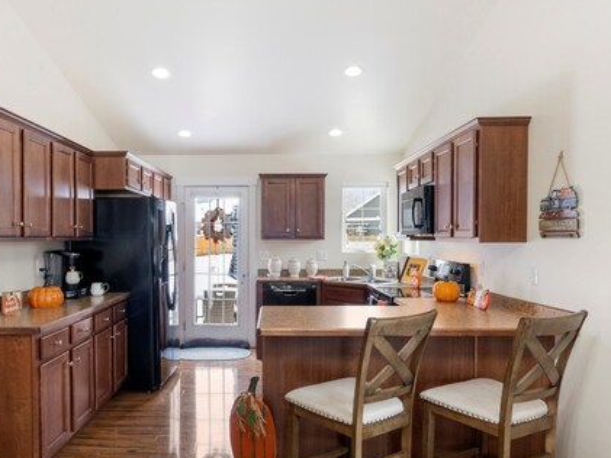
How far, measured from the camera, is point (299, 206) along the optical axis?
5.74m

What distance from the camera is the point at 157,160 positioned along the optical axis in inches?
229

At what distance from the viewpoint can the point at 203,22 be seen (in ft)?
11.7

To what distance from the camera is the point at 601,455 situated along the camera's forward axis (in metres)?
2.45

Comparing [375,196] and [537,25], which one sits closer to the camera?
[537,25]

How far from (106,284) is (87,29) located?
2.15m

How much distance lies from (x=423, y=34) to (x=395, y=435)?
3069mm

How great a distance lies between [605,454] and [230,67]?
3782mm

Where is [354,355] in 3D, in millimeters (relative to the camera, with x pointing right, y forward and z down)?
(286, 2744, 761)

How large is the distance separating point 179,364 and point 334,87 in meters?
3.37

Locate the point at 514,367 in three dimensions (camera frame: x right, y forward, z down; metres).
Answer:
(0.93, 2.15, 0.63)

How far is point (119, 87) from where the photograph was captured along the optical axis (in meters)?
4.27

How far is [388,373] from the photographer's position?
2.20m

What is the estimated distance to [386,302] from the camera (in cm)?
435

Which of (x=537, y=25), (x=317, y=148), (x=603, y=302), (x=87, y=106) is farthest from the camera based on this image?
(x=317, y=148)

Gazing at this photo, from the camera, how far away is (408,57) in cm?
416

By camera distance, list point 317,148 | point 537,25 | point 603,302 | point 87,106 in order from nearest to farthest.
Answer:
1. point 603,302
2. point 537,25
3. point 87,106
4. point 317,148

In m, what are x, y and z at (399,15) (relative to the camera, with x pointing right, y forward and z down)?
(0.70, 3.67, -1.63)

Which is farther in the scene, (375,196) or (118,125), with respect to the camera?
(375,196)

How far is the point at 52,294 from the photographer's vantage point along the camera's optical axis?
3289 millimetres

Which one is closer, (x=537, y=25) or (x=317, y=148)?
(x=537, y=25)

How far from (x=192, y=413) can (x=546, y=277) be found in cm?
274

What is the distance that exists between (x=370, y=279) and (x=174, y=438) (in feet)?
10.0
